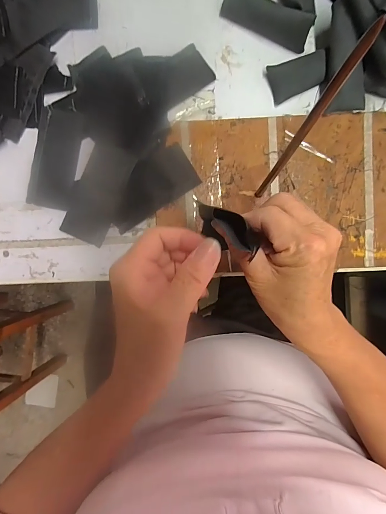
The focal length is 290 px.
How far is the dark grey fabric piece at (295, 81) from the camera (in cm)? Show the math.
Opposite edges: (265, 78), (326, 59)
Physical size: about 7.3 cm
Size in the image = sqrt((326 - 265)^2 + (78 - 59)^2) = 64 px
Distance from the camera = focal length * physical size / size in the image = 290 * 7.3 / 64 = 33.1 cm
